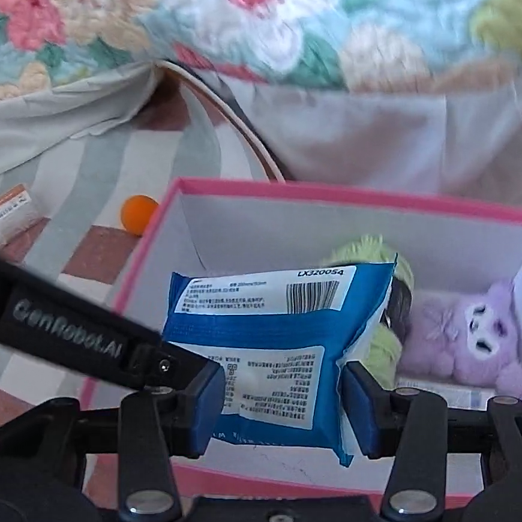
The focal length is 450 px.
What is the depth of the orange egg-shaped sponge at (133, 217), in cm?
43.9
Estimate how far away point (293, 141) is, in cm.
37.3
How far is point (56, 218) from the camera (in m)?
0.47
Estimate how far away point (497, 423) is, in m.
0.08
